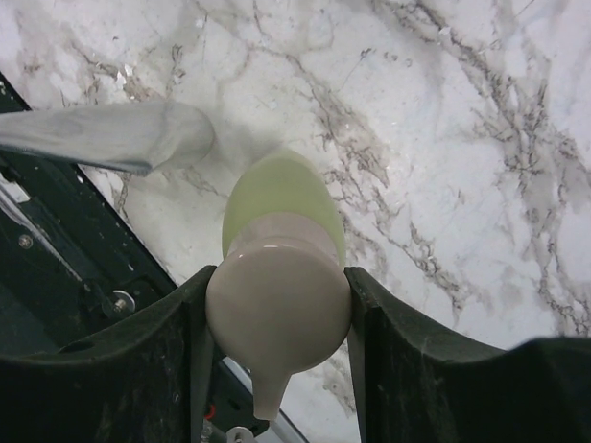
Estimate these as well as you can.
**Question:** Is it more than 9.4 centimetres from the camera to the point at x=288, y=282? (yes/no)
**Answer:** yes

**Question:** Depth of the point at x=69, y=164 from the viewer (centimeters)? Roughly is fine.
**Answer:** about 32 centimetres

**Question:** How far from the camera would you say the point at x=281, y=315 is (centimeters)? Roughly is fine.
**Answer:** about 12 centimetres

**Question:** Say the depth of the point at x=377, y=289. (in centimeters) Roughly is fine.
**Answer:** about 11 centimetres

**Question:** Please report the distance between the lens and the point at x=129, y=392. (in centimeters) Roughly is fine.
**Answer:** about 7 centimetres

**Question:** What's the depth to the point at x=536, y=73 (centimeters)? Roughly is fine.
**Answer:** about 31 centimetres

